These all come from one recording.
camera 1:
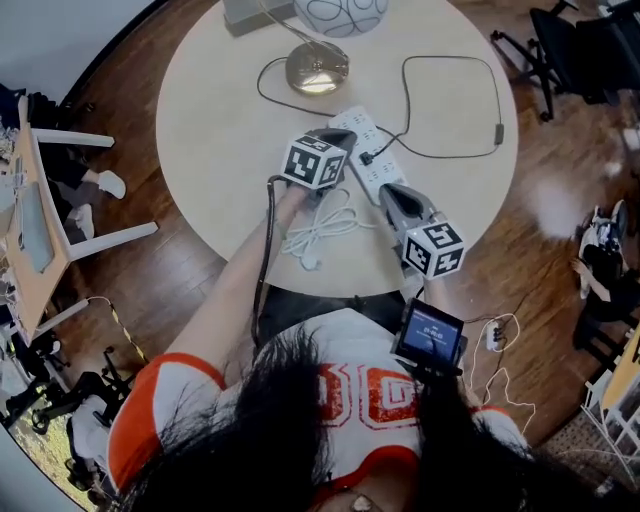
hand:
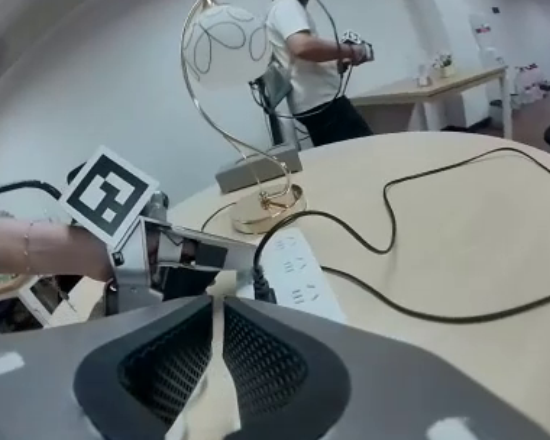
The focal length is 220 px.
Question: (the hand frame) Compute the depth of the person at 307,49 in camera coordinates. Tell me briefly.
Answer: It's 0.79 m away.

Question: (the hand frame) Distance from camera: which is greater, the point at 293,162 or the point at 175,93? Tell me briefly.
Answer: The point at 175,93, it's more distant.

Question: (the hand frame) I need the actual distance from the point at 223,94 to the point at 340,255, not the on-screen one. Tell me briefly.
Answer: My estimate is 1.72 m.

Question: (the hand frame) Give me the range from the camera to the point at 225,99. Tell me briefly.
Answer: Looks like 1.57 m.

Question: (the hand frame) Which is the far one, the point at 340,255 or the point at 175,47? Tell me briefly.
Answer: It would be the point at 175,47.

